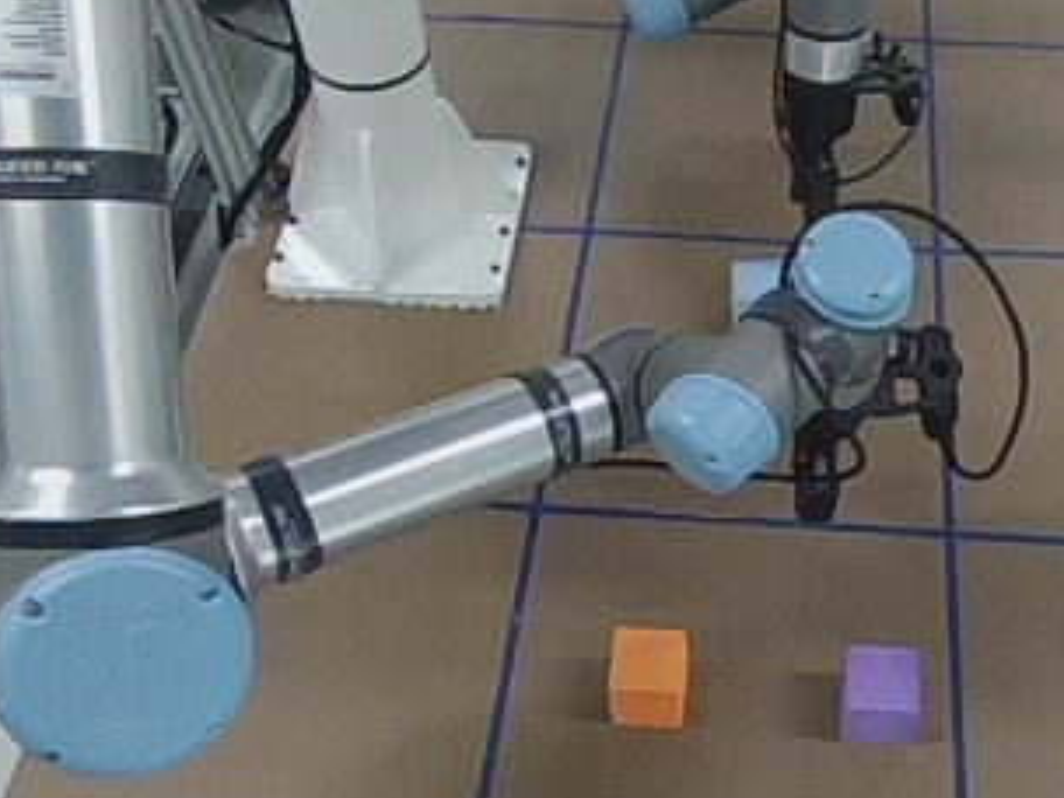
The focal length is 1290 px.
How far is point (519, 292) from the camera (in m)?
1.417
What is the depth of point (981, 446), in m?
1.303
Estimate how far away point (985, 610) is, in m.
1.185
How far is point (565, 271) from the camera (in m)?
1.443
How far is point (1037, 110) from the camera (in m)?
1.614
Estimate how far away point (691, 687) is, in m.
1.129
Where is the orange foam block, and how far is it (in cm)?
(649, 670), 107.4 cm
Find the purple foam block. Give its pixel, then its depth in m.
(883, 680), 1.073 m
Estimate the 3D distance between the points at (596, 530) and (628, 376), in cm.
36.4
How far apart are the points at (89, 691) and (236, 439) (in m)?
0.748
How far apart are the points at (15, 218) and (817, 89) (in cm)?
81.6
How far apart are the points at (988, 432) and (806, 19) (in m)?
0.433
